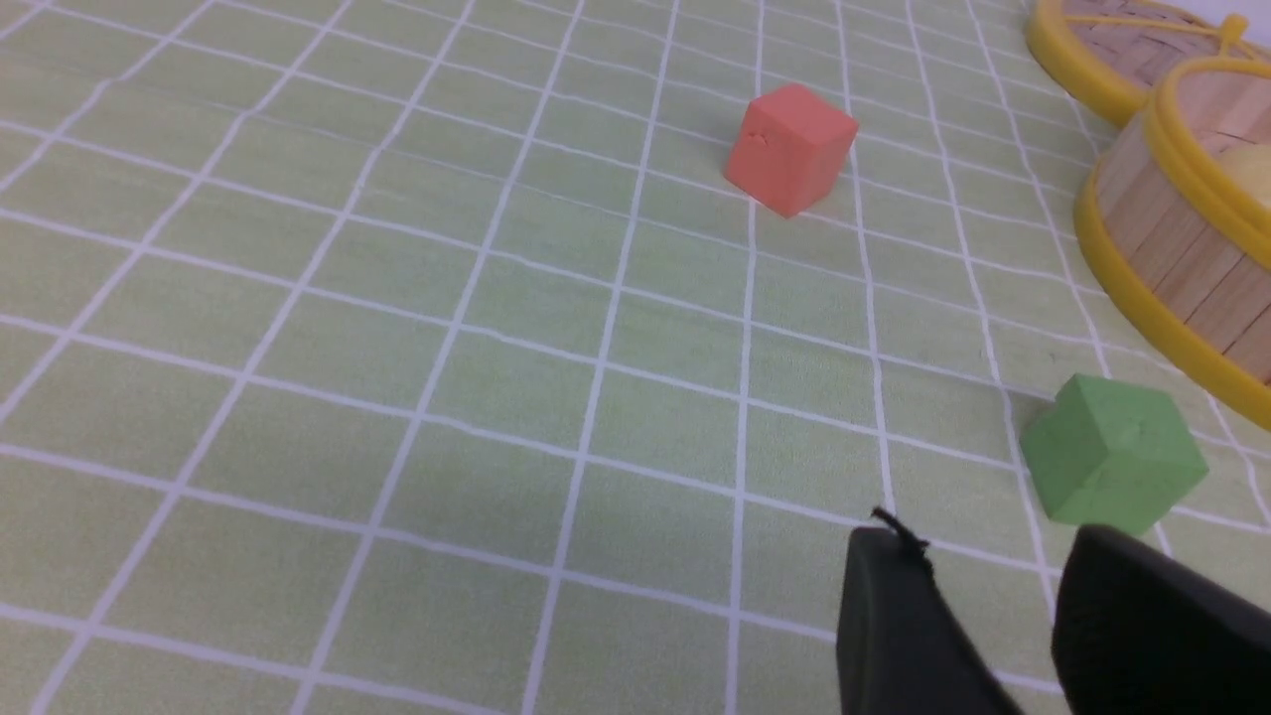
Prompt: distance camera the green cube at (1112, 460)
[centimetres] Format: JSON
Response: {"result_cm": 26.6}

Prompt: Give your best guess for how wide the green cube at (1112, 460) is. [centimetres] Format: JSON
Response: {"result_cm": 5.4}

